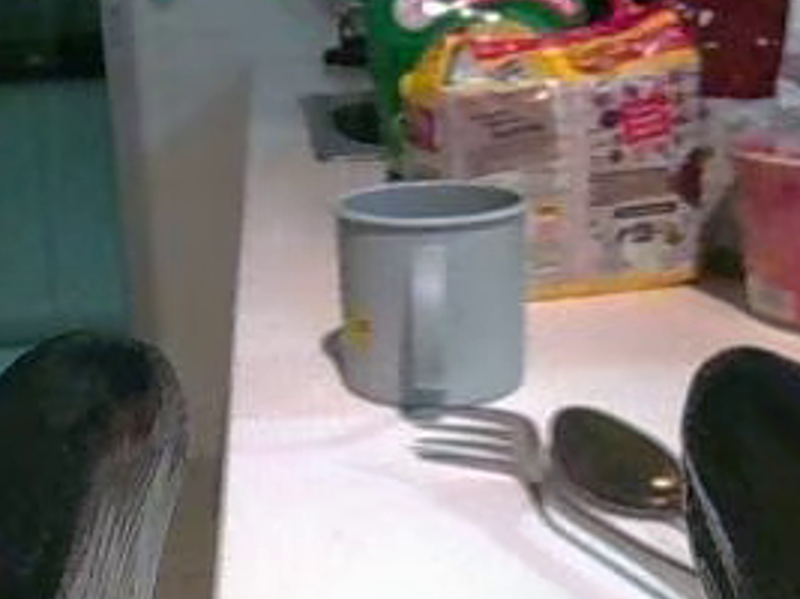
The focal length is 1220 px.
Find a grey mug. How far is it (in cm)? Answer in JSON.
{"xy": [429, 247], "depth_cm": 45.5}
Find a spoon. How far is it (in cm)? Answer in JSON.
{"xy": [609, 456], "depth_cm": 39.6}
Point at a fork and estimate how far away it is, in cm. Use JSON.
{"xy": [477, 438], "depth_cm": 44.3}
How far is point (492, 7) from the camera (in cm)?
67.7
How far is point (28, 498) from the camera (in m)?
0.072
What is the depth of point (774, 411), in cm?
8.7
